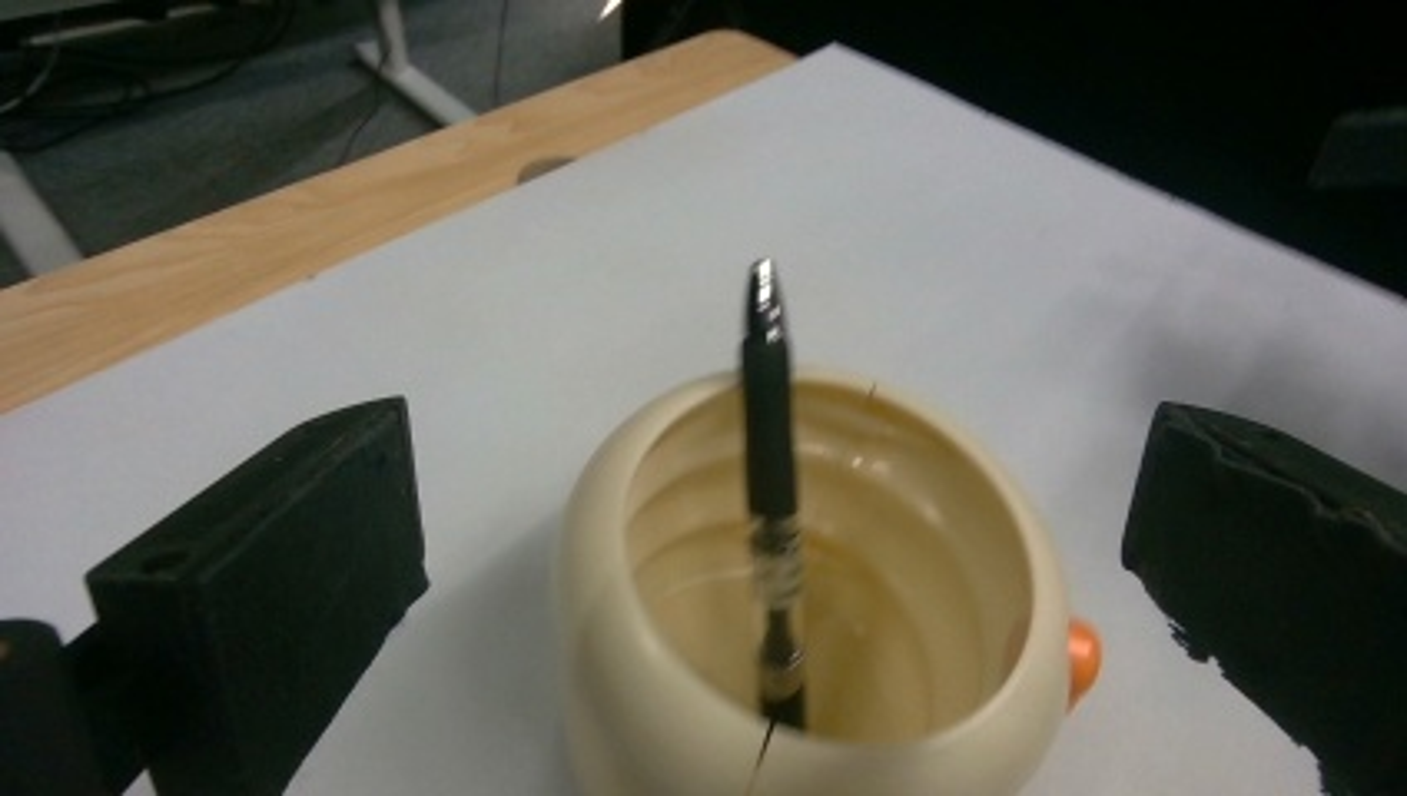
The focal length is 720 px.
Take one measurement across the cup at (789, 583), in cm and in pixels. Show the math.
Actual span ≈ 9.6 cm
Endpoints: (559, 583), (1063, 583)
Span in pixels = 1063 - 559 = 504 px
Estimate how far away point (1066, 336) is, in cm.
34.1
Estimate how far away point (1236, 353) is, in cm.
34.6
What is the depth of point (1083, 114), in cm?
74.3
